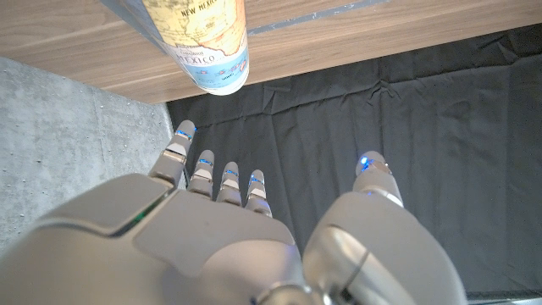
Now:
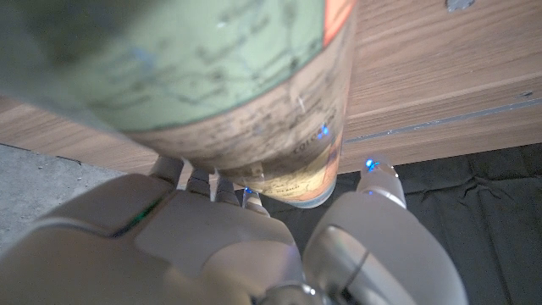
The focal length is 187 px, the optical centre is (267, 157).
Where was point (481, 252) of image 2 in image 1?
[374, 138]
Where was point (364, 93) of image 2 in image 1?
out of view
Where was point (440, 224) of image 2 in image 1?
[352, 121]
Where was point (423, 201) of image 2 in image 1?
[342, 103]
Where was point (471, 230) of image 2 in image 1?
[371, 123]
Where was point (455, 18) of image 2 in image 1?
out of view
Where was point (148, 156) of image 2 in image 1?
[34, 26]
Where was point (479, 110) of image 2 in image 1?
out of view
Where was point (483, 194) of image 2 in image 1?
[383, 95]
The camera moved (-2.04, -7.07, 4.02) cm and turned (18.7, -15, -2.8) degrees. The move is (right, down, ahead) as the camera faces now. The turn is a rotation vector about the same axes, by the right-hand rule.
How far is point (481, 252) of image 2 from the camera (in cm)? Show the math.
Same point in image 1: (374, 138)
Lens distortion: small, but non-square pixels can throw off triangulation
Estimated depth ~ 49.9 cm
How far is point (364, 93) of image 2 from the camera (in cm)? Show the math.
Same point in image 1: out of view, so can't triangulate
Estimated depth ~ 20.5 cm
